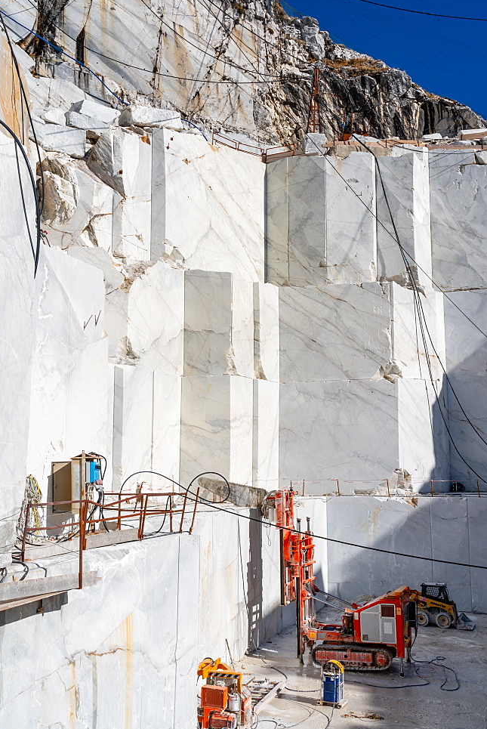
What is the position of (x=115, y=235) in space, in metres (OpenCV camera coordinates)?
(-3.42, -3.46, 19.64)

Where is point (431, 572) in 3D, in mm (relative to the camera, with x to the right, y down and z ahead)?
(5141, 5679, 19934)

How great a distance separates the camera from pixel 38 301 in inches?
480

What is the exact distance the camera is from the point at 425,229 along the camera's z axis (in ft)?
81.2

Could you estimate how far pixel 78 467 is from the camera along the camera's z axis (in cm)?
1268

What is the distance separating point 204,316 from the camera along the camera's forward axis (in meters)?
20.9

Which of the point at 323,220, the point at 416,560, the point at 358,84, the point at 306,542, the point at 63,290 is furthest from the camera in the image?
the point at 358,84

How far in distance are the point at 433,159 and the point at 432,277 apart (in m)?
4.22

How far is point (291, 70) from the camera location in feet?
110

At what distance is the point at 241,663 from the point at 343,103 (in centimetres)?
2728

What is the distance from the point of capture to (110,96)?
26386 millimetres

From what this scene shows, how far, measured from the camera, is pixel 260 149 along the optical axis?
2534 cm

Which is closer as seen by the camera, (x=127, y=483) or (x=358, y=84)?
(x=127, y=483)

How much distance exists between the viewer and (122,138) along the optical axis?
2024 centimetres

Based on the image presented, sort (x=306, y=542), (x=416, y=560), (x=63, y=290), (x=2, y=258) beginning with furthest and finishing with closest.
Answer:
1. (x=416, y=560)
2. (x=306, y=542)
3. (x=63, y=290)
4. (x=2, y=258)

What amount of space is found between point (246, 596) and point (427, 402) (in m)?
9.97

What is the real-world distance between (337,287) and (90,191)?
839cm

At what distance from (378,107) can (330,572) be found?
23.1m

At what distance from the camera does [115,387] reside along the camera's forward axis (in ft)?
56.8

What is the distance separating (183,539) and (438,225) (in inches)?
743

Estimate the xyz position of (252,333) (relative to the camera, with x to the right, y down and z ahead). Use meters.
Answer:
(0.27, -0.93, 22.07)

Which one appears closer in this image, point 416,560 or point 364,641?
point 364,641

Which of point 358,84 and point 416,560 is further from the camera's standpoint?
point 358,84
